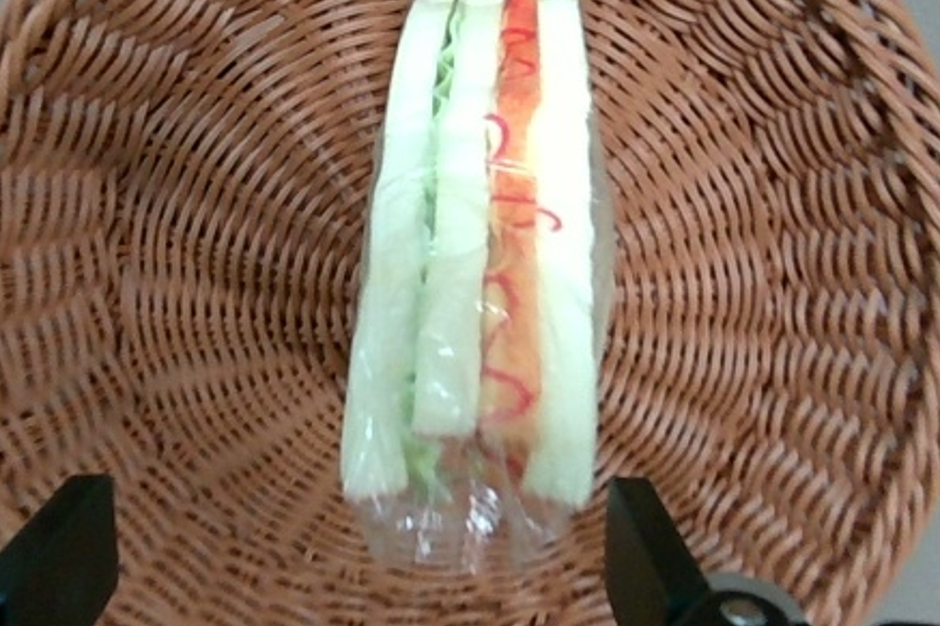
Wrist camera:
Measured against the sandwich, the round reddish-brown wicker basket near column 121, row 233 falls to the left in the image.
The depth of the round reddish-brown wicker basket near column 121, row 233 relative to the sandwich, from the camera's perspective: farther.
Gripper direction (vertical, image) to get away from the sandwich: down.
